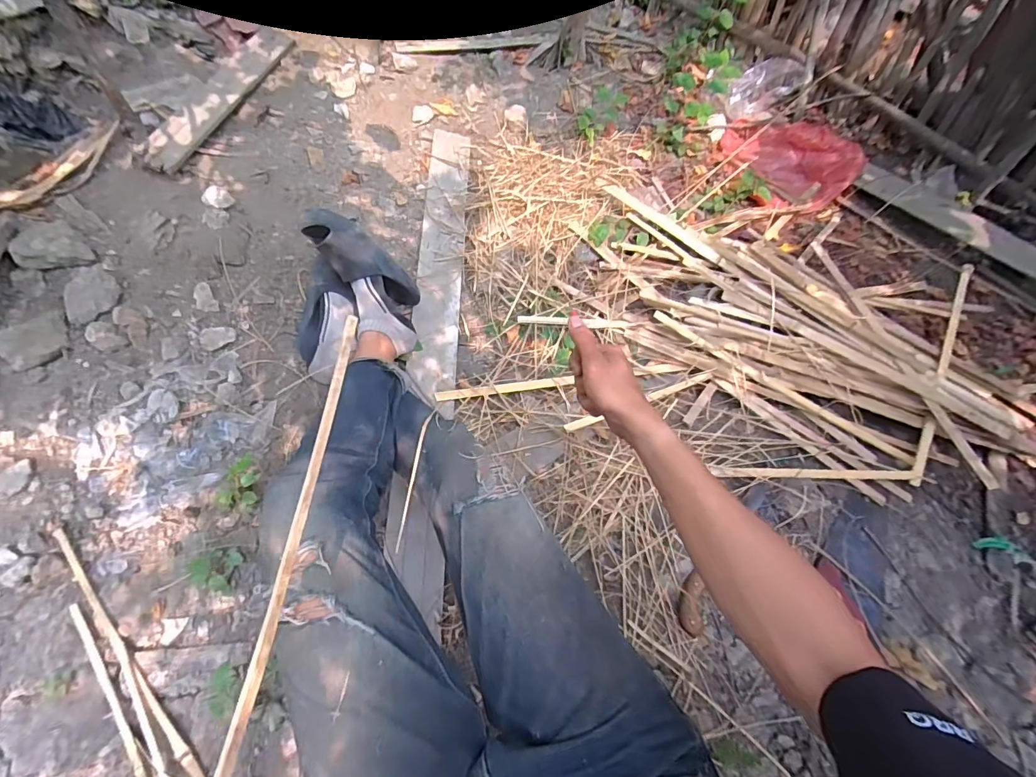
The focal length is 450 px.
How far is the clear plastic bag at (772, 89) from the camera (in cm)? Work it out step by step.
Edge pixels: (729, 119), (793, 59)
Real span ~ 27.8 cm
Apparent span = sqrt((793 - 729)**2 + (119 - 59)**2) = 88 px
Distance = focal length * real span / apparent span = 450 * 27.8 / 88 = 142.2 cm
